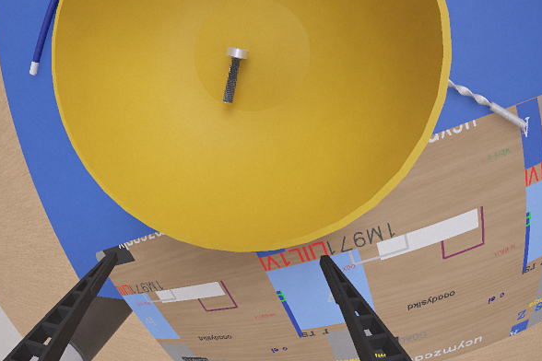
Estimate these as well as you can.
The lateral move that lines the hand up with the bowl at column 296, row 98 is 41 millimetres right.
To face the pen head-on, the hand should translate 141 millimetres left and 164 millimetres up.
The side offset from the fingertips to the drill bit works out to 147 millimetres right.
